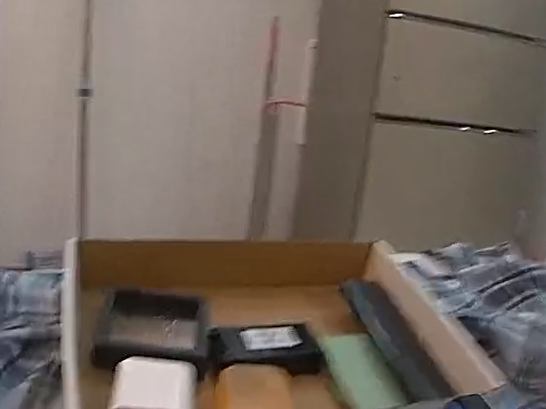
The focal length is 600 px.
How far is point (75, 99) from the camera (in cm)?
167.8
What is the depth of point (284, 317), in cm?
41.9
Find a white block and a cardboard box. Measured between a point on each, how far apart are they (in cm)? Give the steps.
White block: at (151, 391), depth ~ 29.9 cm
Cardboard box: at (266, 281), depth ~ 45.1 cm
Gap in the image plane ~ 8.9 cm
Depth gap = 45.1 - 29.9 = 15.2 cm
Total distance = sqrt(gap in the image plane**2 + depth gap**2) = sqrt(8.9**2 + 15.2**2) = 17.6 cm
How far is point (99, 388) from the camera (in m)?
0.334
